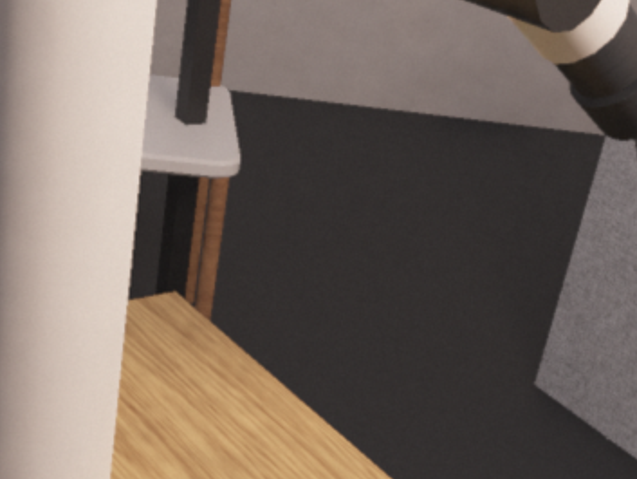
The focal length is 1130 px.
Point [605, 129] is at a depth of 695mm.
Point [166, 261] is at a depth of 2012mm.
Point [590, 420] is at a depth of 2108mm.
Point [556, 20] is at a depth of 601mm.
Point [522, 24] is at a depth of 636mm.
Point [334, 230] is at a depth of 2759mm.
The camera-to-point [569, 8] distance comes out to 605mm.
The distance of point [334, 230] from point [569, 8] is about 2159mm.
